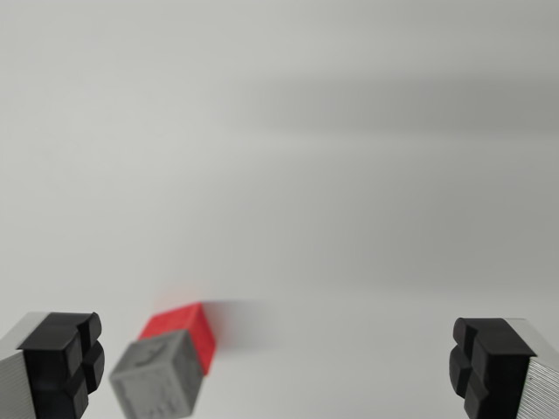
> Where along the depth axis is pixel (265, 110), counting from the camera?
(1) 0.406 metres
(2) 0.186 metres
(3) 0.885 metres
1
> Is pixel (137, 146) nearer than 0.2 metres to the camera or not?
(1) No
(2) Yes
1
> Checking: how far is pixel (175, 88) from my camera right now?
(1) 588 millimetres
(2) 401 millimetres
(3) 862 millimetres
2
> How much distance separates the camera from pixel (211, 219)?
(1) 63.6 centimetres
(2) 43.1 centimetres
2
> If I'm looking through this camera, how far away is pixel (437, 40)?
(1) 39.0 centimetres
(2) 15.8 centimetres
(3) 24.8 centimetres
1
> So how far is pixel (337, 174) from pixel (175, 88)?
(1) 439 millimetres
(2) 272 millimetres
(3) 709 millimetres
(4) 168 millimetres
4
